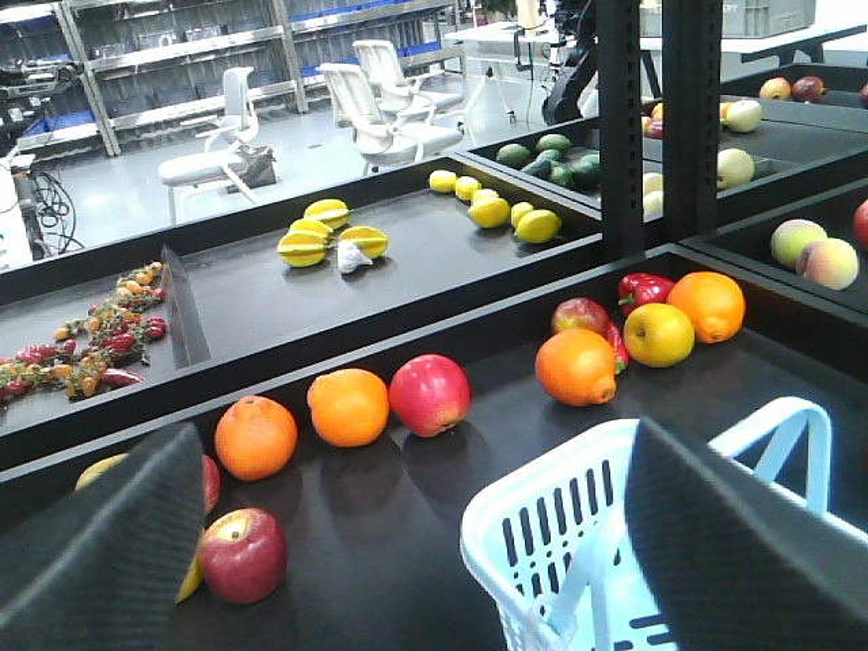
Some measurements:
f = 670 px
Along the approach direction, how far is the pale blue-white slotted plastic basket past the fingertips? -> Approx. 31.0 centimeters.
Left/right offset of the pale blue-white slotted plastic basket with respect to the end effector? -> 10.3 centimeters right.
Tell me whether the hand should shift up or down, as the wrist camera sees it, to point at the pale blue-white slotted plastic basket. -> Down.
